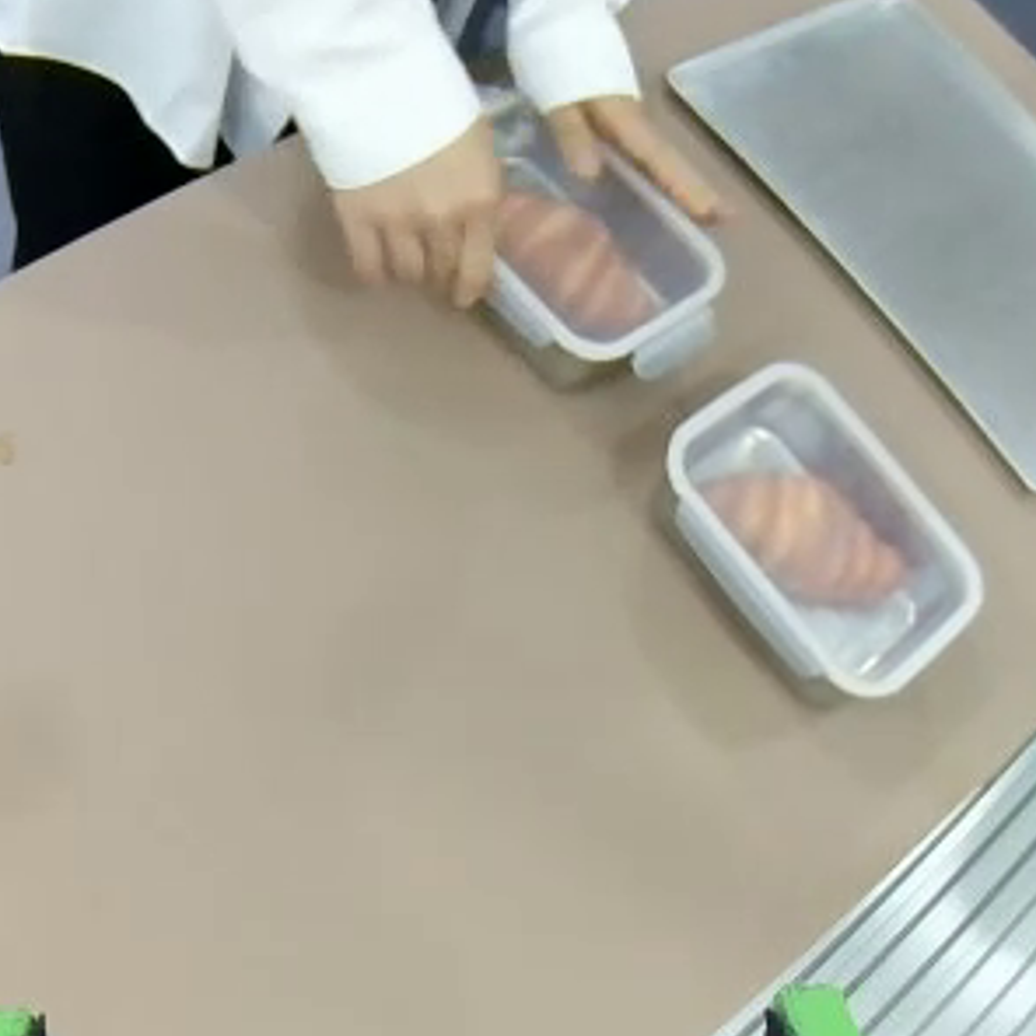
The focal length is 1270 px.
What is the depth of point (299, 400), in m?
0.72
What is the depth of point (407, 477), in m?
0.72
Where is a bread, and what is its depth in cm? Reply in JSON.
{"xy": [554, 243], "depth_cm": 75.1}
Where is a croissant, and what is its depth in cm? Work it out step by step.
Pixel: (803, 530)
Endpoints: (749, 478), (873, 602)
Size in the image = √((873 − 749)² + (602 − 478)²) = 175 px
Actual size ≈ 10.7 cm
Distance = focal length × actual size ÷ size in the image = 1270 × 10.7 ÷ 175 = 77.7 cm
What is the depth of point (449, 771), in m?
0.68
